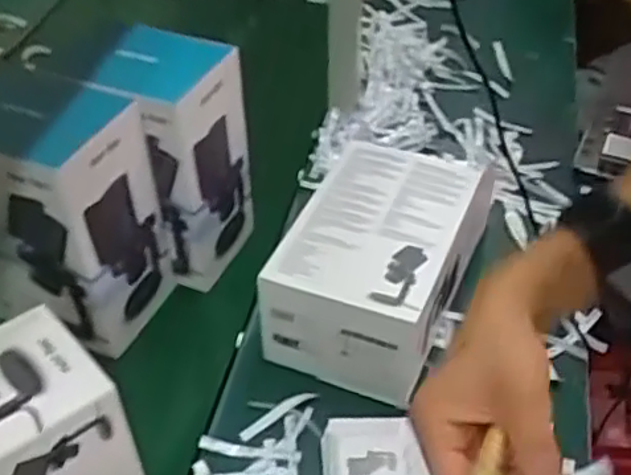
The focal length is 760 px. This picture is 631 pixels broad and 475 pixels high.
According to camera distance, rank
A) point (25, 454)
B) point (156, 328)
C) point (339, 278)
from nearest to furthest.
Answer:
point (25, 454)
point (339, 278)
point (156, 328)

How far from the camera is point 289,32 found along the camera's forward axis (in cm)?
134.0

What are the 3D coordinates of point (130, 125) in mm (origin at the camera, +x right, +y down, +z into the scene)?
(-160, -96, 684)

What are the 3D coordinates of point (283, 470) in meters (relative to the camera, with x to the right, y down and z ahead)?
(-0.028, 0.207, 0.663)

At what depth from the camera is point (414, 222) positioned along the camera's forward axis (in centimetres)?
73.2

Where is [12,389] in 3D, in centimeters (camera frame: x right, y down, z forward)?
(-21.6, 10.9, 54.9)

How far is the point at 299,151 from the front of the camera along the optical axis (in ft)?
5.091

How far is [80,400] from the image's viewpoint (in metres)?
0.543

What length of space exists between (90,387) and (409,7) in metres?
0.905

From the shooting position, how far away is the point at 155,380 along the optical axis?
872 mm

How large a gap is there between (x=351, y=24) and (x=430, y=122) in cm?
22.4

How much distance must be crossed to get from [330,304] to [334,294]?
0.46 inches

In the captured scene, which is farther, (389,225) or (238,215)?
(238,215)

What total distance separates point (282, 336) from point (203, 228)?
6.09 inches

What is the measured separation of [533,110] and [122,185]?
26.57 inches

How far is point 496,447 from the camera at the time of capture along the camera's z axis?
378 mm

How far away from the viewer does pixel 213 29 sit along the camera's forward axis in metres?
1.378

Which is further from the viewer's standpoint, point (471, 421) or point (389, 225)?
point (389, 225)

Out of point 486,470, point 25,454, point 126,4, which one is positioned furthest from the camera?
point 126,4

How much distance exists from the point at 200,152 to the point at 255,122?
801 mm

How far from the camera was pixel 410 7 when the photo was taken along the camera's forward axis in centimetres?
125.8

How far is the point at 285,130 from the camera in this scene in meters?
1.526
